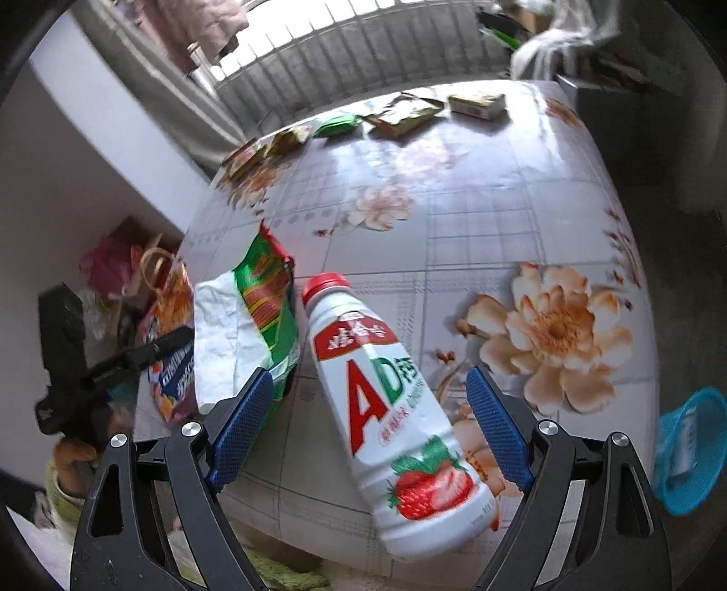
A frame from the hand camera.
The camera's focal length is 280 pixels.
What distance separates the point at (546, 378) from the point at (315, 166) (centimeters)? 39.0 cm.
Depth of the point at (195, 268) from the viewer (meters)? 0.389 m.
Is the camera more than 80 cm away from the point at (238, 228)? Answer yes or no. No.
